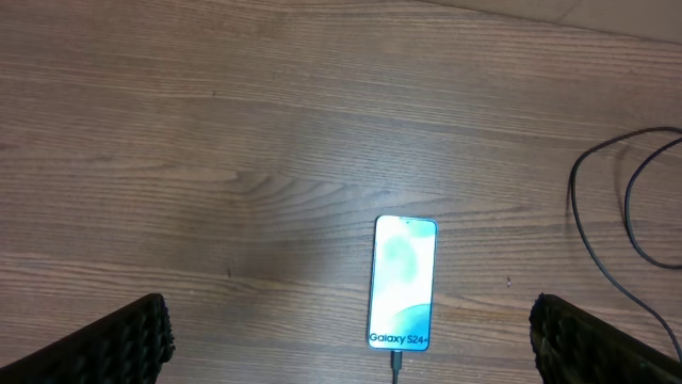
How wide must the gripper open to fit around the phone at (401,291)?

about 74 mm

